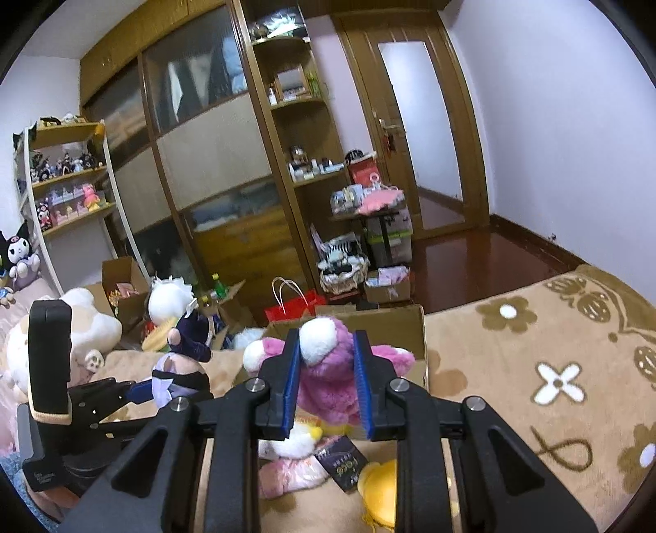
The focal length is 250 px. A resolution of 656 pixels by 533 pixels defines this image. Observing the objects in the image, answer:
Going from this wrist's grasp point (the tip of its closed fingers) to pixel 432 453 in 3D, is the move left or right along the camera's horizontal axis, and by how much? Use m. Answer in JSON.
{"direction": "right", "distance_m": 0.025}

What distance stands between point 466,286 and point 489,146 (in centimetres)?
125.4

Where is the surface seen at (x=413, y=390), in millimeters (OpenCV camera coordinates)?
(28, 38, 72)

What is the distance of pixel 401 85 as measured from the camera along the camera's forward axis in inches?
57.72

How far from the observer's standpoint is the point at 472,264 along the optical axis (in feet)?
4.797

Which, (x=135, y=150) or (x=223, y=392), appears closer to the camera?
(x=223, y=392)

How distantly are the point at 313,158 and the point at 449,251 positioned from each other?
45.15 inches

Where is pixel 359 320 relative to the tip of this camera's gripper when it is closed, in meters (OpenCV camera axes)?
(0.045, 0.032, 0.225)

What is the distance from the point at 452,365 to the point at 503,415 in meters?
0.124

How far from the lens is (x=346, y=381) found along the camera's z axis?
11.9cm

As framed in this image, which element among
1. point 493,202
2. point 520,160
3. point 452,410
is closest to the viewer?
point 452,410

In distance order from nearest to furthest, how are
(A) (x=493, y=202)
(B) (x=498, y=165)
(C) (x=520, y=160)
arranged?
(C) (x=520, y=160)
(B) (x=498, y=165)
(A) (x=493, y=202)

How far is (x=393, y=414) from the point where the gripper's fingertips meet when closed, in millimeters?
66

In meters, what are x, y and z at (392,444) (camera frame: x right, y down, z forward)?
(0.083, 0.218, 0.260)

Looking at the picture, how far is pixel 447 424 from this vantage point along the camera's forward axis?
0.062m

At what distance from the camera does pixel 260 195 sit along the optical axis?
4.447ft

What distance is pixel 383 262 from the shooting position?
61.88 inches

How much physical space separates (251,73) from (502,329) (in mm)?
1429

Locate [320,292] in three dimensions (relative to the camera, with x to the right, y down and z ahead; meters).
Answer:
(-0.035, 0.109, 1.403)

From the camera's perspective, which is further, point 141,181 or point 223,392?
point 141,181

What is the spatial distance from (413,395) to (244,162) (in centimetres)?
133.9

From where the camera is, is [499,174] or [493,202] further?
[493,202]

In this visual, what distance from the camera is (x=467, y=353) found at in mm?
342

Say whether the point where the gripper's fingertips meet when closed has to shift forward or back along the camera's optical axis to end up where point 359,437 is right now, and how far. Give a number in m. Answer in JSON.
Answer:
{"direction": "forward", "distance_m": 0.145}

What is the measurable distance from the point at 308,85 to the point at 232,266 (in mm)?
1206

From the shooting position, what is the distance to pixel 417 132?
1625 mm

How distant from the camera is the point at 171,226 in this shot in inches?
55.01
